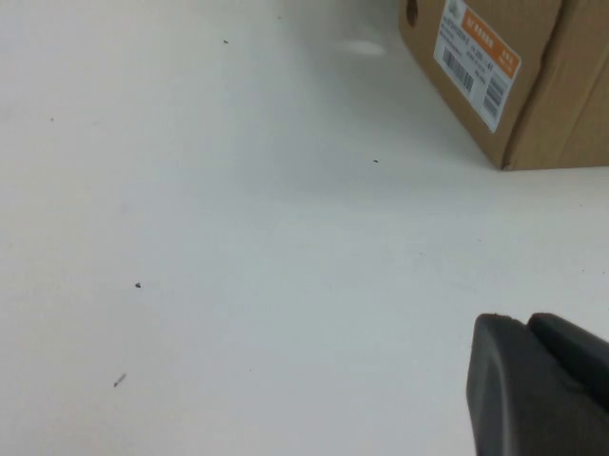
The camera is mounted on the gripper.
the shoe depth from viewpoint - not found
range to the spot at pixel (176, 68) - 41.4 centimeters
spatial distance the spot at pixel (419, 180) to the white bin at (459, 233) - not in view
pixel of the box - (543, 95)
